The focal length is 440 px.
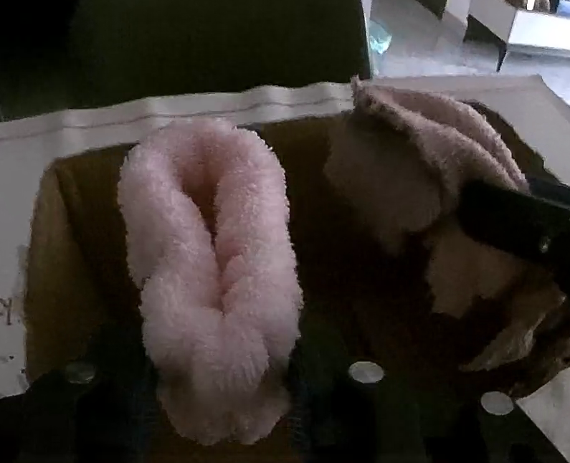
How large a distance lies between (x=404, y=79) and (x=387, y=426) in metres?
0.52

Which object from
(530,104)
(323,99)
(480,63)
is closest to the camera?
(323,99)

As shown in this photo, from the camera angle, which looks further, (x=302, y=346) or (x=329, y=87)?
(x=329, y=87)

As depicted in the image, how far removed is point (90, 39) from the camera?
17.23 inches

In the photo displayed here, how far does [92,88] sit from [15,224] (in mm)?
206

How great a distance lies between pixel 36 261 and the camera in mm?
139

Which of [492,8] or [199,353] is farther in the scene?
[492,8]

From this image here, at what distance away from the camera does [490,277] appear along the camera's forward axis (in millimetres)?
148

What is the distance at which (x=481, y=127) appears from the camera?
0.15 m

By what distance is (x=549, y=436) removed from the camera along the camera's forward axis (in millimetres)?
254

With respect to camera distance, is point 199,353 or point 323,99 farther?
point 323,99

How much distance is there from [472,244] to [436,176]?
2.9 cm

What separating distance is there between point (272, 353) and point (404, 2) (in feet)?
10.66

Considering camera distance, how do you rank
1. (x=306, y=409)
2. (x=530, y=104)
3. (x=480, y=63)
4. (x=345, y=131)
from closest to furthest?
(x=306, y=409)
(x=345, y=131)
(x=530, y=104)
(x=480, y=63)

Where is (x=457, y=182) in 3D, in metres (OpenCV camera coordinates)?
(0.057, -0.015, 0.137)

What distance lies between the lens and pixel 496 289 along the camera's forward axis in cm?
14.8

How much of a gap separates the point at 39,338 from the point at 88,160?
0.283ft

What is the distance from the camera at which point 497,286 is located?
148mm

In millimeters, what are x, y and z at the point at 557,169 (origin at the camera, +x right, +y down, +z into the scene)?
(324, -61, 445)

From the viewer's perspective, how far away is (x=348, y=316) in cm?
27.4

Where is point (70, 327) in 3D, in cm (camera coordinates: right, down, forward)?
(-8.6, 4.2, 16.3)

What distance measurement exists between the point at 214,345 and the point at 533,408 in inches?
11.55

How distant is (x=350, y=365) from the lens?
0.09 m
